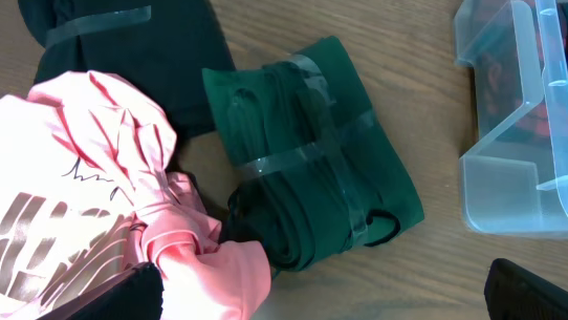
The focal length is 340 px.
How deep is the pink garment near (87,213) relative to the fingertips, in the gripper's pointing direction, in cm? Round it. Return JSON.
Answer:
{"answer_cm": 11}
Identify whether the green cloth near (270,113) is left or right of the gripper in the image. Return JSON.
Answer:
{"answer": "left"}
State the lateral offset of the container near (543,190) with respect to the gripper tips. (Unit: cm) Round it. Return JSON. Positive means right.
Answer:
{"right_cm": 13}
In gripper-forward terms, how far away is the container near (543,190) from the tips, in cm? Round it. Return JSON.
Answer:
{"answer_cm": 10}
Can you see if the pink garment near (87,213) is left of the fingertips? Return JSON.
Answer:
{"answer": true}
